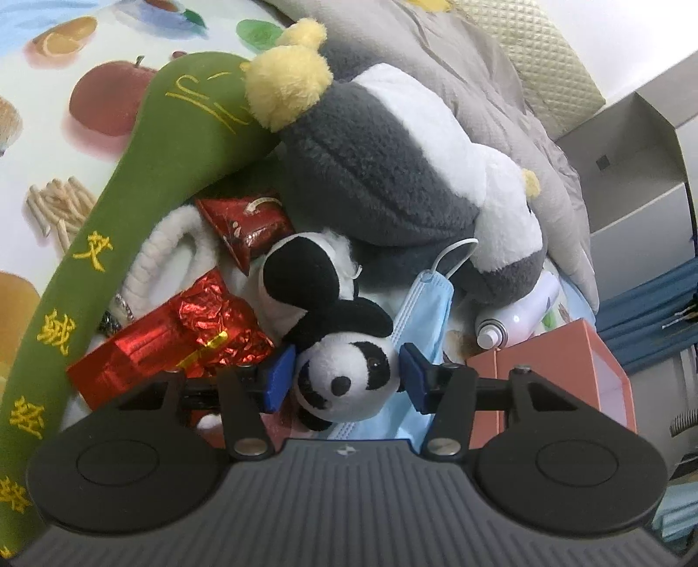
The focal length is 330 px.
Q: What's the distance from my viewpoint to pixel (350, 221)? Measure in centimetres. Return JSON.
A: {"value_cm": 18.5}
Q: What's the distance from my viewpoint to pixel (446, 408)? Measure in centimetres. Return JSON.
A: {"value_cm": 7.6}
Q: What's the distance from my viewpoint to pixel (548, 44)? Measure in centimetres. Return JSON.
A: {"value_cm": 114.2}
Q: What's the distance from my viewpoint to pixel (354, 221)? Measure in centimetres. Return JSON.
A: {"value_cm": 18.4}
